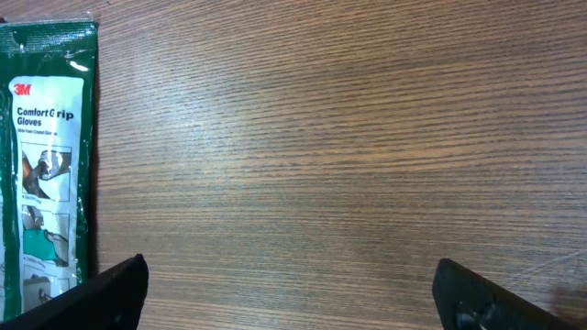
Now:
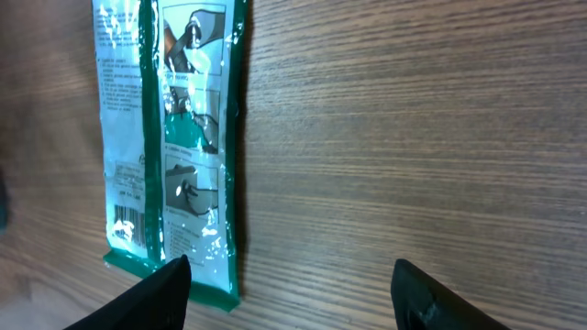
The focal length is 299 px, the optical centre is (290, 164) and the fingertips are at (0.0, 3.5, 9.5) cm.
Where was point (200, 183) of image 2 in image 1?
[53, 292]
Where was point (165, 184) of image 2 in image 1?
[23, 292]
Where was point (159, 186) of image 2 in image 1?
[17, 294]
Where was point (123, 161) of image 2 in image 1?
out of view
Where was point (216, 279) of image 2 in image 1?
out of view
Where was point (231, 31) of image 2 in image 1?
[77, 167]
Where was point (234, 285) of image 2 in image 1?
out of view
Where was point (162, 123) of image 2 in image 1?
[21, 236]
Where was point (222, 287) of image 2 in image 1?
out of view
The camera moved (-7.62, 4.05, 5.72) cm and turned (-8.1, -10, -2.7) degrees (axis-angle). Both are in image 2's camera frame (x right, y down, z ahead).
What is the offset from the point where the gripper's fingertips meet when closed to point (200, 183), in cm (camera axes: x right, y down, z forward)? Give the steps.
Match in image 1: (53, 292)
Lens distortion: small
With the camera's turn undone = (53, 292) rotated by (8.1, 10, 2.7) degrees = (132, 225)
Disparity in x = 132 − 200 = -68 px
Pixels from centre = 132 − 290 = -158 px
Depth = (focal length × move right − pixels from centre × move ahead) / disparity = (299 × (-7.62) − (-158) × 5.72) / (-68) = (-2278.38 − (-903.76)) / (-68) = -1374.62 / (-68) = 20.2 cm
Right of the camera = (x − centre x) × depth / focal length = (200 − 290) × 20.2 / 299 = -6.1 cm
Down from the camera = (y − centre y) × depth / focal length = (183 − 164) × 20.2 / 299 = 1.3 cm
Offset = (right, down, depth) − fingertips = (-6.1, 1.3, 20.2) − (0.0, 3.5, 9.5) = (-6.1, -2.2, 10.7) cm
Is that point where the fingertips would close? no
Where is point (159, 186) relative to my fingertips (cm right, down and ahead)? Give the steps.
Match in image 1: (17, 294)
Lens distortion: small
With the camera's turn undone = (17, 294) rotated by (8.1, 10, 2.7) degrees = (105, 224)
Disparity in x = 105 − 159 = -54 px
Pixels from centre = 105 − 290 = -185 px
Depth = (focal length × move right − pixels from centre × move ahead) / disparity = (299 × (-7.62) − (-185) × 5.72) / (-54) = (-2278.38 − (-1058.2)) / (-54) = -1220.18 / (-54) = 22.6 cm
Right of the camera = (x − centre x) × depth / focal length = (159 − 290) × 22.6 / 299 = -9.9 cm
Down from the camera = (y − centre y) × depth / focal length = (186 − 164) × 22.6 / 299 = 1.7 cm
Offset = (right, down, depth) − fingertips = (-9.9, 1.7, 22.6) − (0.0, 3.5, 9.5) = (-9.9, -1.8, 13.1) cm
Is that point where the fingertips would close? no
